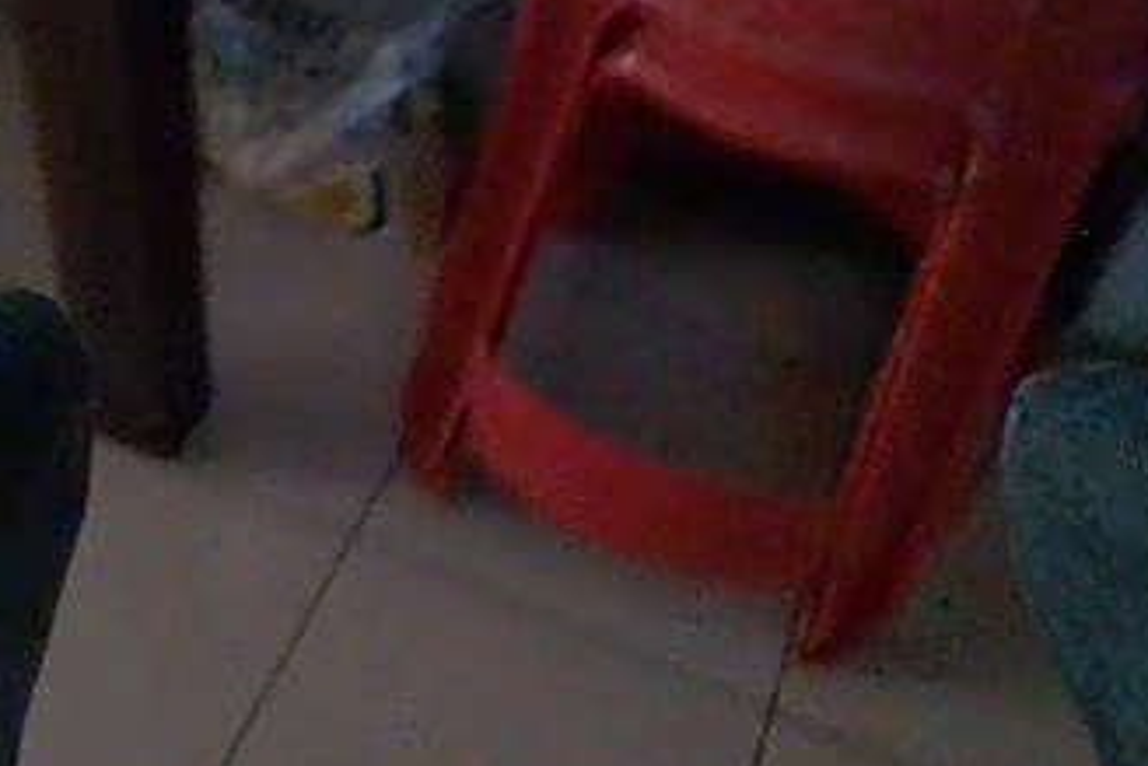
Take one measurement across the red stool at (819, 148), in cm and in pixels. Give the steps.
Actual size ≈ 28.1 cm
Endpoints: (523, 12), (1054, 257)
Size in the image = √((1054 - 523)² + (257 - 12)²) = 585 px
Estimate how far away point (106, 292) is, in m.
0.832
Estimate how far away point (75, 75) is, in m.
0.711
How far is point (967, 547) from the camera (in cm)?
95.6
